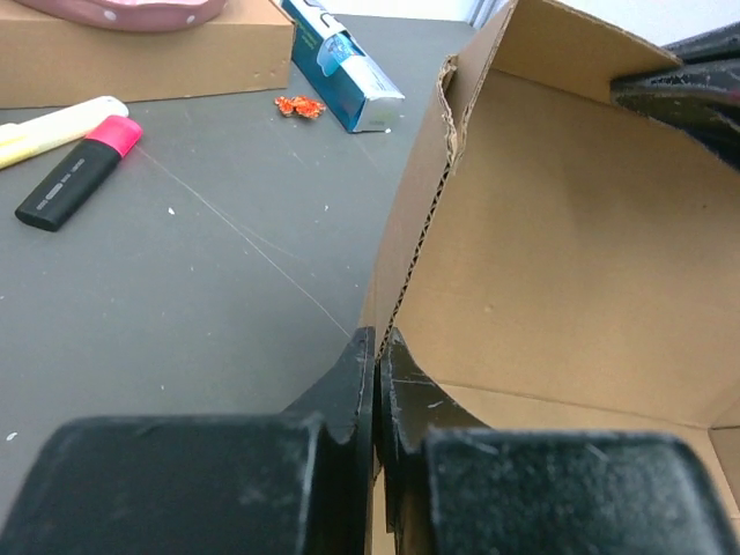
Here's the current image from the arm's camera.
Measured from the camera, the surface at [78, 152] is 29.4 cm away.
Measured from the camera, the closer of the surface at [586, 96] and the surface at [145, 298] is the surface at [586, 96].
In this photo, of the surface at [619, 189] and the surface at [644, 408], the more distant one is the surface at [644, 408].
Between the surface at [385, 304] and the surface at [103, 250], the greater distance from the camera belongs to the surface at [103, 250].
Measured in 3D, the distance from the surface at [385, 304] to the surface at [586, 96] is 12.2 cm.
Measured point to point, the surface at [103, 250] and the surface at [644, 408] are 34.7 cm apart.
